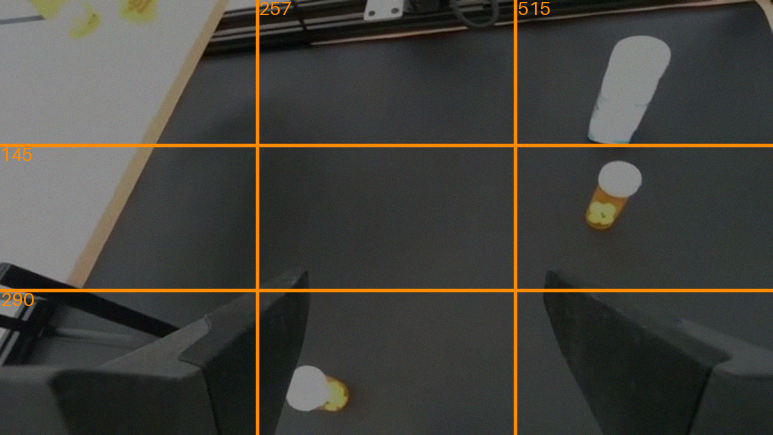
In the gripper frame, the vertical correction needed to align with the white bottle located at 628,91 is 48 millimeters up.
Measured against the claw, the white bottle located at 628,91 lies right.
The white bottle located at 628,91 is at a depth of 308 millimeters.
